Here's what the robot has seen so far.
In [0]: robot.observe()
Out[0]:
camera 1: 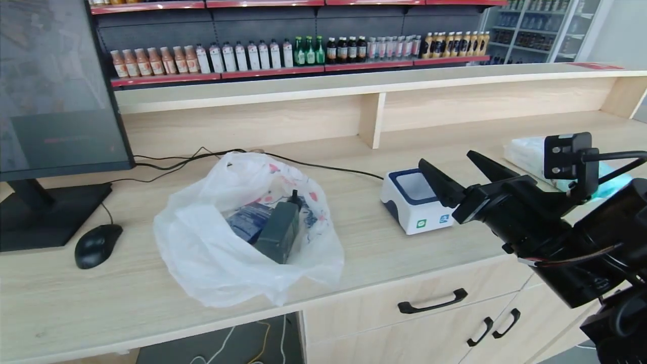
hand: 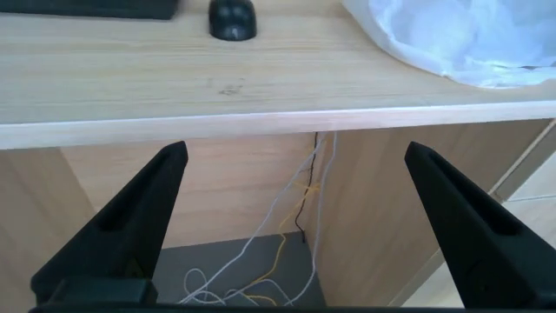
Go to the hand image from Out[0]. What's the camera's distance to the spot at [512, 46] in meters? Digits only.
0.226
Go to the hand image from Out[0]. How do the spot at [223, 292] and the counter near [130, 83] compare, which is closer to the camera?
counter near [130, 83]
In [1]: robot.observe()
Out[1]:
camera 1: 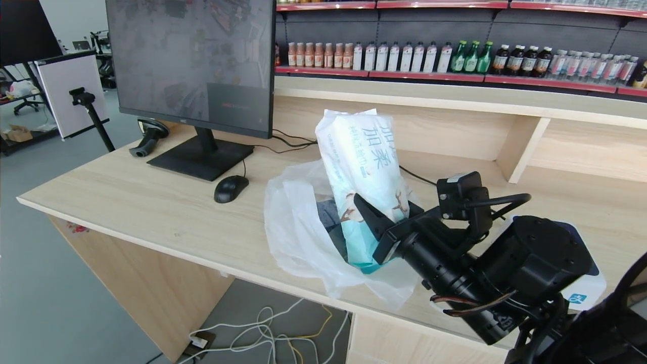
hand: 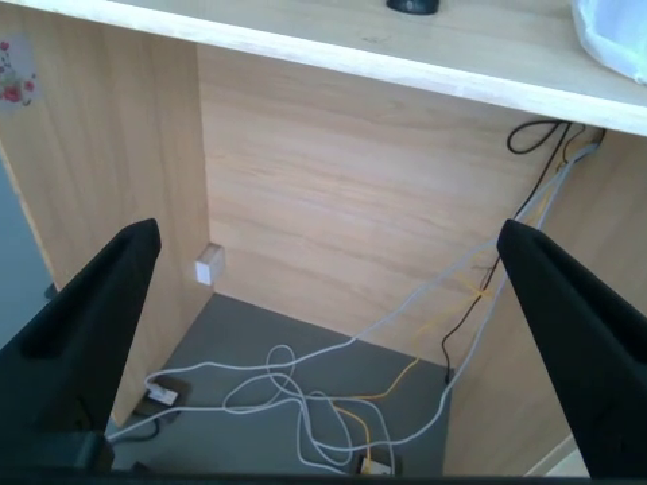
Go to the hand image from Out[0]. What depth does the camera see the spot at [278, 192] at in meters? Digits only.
1.016
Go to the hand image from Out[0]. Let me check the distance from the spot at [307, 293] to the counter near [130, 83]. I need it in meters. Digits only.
1.015
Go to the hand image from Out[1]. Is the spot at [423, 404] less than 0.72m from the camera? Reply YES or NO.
NO
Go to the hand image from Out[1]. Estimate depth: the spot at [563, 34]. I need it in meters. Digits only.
0.409
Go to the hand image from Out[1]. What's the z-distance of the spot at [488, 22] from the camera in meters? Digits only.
0.419
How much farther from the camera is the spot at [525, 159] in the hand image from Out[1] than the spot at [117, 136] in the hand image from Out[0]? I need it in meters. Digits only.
0.659
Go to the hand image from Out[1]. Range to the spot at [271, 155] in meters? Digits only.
0.981
